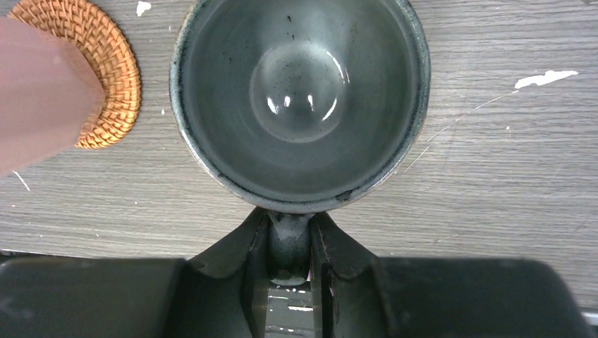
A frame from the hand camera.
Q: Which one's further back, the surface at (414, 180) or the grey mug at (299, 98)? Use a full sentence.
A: Comparing the grey mug at (299, 98) and the surface at (414, 180), the more distant object is the surface at (414, 180).
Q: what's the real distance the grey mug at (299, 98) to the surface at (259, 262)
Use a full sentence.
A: Taking depth into account, the grey mug at (299, 98) and the surface at (259, 262) are 64mm apart.
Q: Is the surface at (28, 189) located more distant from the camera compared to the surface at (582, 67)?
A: Yes.
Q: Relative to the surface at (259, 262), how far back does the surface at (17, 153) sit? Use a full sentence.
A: The surface at (17, 153) sits deeper in the scene than the surface at (259, 262), by 36mm.
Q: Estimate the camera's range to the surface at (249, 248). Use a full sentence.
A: The surface at (249, 248) has a depth from the camera of 89mm.
